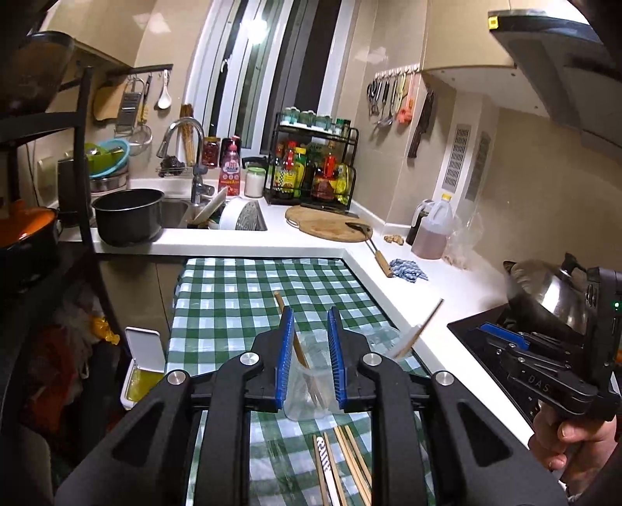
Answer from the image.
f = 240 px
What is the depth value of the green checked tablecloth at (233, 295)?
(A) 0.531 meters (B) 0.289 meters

A

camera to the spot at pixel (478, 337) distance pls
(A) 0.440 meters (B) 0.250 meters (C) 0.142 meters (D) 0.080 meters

A

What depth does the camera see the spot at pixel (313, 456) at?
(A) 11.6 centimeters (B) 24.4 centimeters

B

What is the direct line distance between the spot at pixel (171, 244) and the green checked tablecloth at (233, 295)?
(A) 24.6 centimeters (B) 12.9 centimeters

A

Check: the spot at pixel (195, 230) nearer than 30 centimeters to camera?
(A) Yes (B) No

B

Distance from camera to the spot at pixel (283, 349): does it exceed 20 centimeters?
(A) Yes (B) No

B

